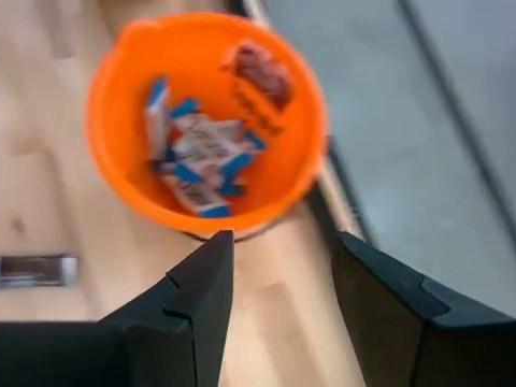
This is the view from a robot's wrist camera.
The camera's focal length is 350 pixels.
Suppose another picture is butted against this photo's right edge. Is the brown bar nearer that shared border than the opposite edge?

no

Holding the brown bar still, which way must the gripper be shifted, left or right as the camera sees it, to end up at the brown bar?

left

